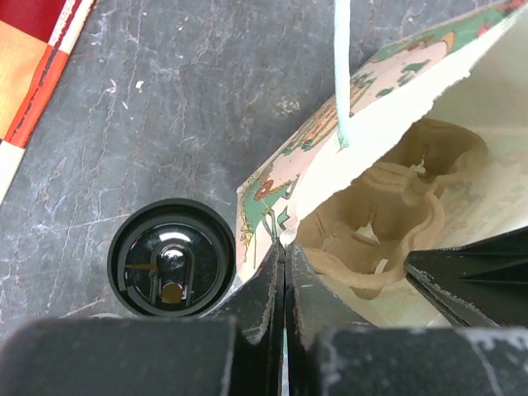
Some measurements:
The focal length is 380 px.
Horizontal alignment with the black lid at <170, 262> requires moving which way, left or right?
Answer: Left
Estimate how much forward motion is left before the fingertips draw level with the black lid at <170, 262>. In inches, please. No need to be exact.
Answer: 2 inches
